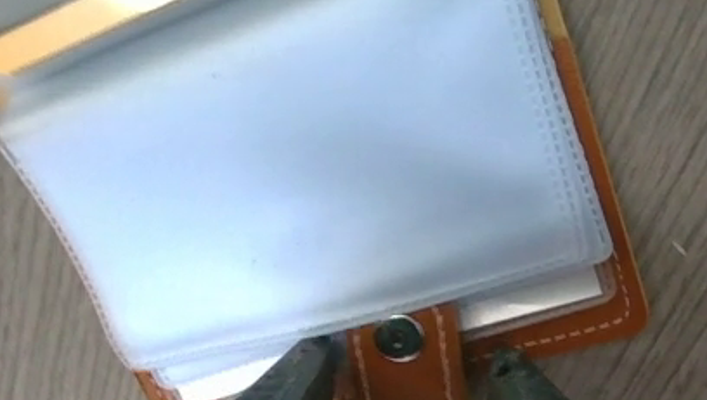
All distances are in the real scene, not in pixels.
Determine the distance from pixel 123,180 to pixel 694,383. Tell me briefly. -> Somewhere around 11.2 centimeters.
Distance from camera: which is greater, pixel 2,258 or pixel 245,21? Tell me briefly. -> Pixel 2,258 is more distant.
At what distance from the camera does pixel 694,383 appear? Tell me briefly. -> It's 13.8 centimeters away.
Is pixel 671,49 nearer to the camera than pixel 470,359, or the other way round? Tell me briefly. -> It's pixel 671,49.
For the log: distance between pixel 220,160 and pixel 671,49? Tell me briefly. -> They're about 7.6 centimeters apart.
